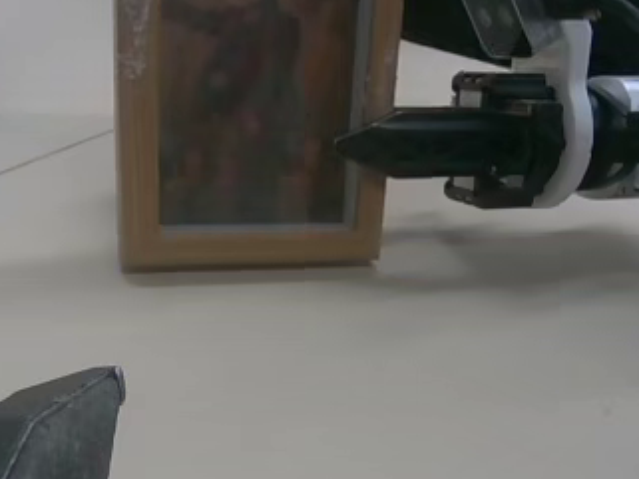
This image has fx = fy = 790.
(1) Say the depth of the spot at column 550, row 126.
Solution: 34.6 centimeters
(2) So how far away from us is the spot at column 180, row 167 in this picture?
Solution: 33.6 centimeters
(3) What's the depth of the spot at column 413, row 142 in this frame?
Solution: 34.6 centimeters
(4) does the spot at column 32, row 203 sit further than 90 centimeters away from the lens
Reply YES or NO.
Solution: NO
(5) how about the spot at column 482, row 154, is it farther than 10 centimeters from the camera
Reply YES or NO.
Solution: YES
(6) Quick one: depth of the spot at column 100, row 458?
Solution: 9.0 centimeters
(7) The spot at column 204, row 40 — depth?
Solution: 32.7 centimeters
